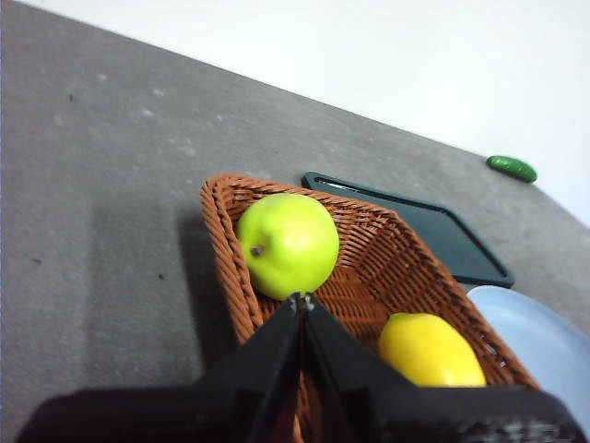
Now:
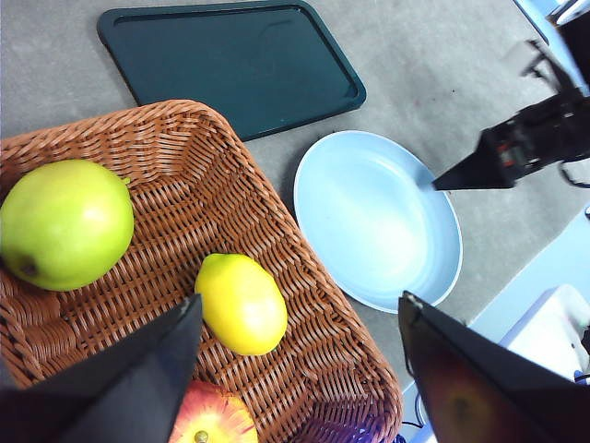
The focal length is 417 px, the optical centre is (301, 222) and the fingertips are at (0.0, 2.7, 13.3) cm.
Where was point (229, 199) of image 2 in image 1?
[405, 291]
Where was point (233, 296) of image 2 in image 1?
[431, 340]
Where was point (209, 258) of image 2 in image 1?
[398, 316]
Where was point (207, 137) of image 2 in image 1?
[391, 237]
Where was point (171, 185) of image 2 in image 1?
[348, 275]
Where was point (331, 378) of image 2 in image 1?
out of view
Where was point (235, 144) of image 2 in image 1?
[419, 243]
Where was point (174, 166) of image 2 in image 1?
[353, 261]
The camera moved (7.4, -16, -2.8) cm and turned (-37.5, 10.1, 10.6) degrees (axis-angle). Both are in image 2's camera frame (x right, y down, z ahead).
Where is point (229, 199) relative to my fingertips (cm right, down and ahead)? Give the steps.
Match in image 1: (405, 291)
Lens distortion: small
Without the rotation = (405, 291) rotated by (37.5, -10.1, -10.6) degrees = (320, -14)
Shift in y = -14 - 199 = -213 px
Pixels from centre = -14 - 222 = -236 px
Depth = (focal length · move down - pixels from centre · move ahead) / shift = (417 · (-16) - (-236) · (-2.8)) / (-213) = (-6672 - 660.8) / (-213) = -7332.8 / (-213) = 34.4 cm
Right of the camera = (x - centre x) · depth / focal length = (229 - 301) · 34.4 / 417 = -5.9 cm
Down from the camera = (y - centre y) · depth / focal length = (199 - 222) · 34.4 / 417 = -1.9 cm
Offset = (right, down, depth) - fingertips = (-5.9, -1.9, 34.4) - (0.0, 2.7, 13.3) = (-5.9, -4.6, 21.1) cm
Between the fingers? no
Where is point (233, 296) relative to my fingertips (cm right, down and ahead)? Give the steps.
Match in image 1: (431, 340)
Lens distortion: small
Without the rotation = (431, 340) rotated by (37.5, -10.1, -10.6) degrees = (349, 38)
Shift in y = 38 - 296 = -258 px
Pixels from centre = 38 - 222 = -184 px
Depth = (focal length · move down - pixels from centre · move ahead) / shift = (417 · (-16) - (-184) · (-2.8)) / (-258) = (-6672 - 515.2) / (-258) = -7187.2 / (-258) = 27.9 cm
Right of the camera = (x - centre x) · depth / focal length = (233 - 301) · 27.9 / 417 = -4.5 cm
Down from the camera = (y - centre y) · depth / focal length = (296 - 222) · 27.9 / 417 = 5.0 cm
Offset = (right, down, depth) - fingertips = (-4.5, 5.0, 27.9) - (0.0, 2.7, 13.3) = (-4.5, 2.3, 14.6) cm
Between the fingers? no
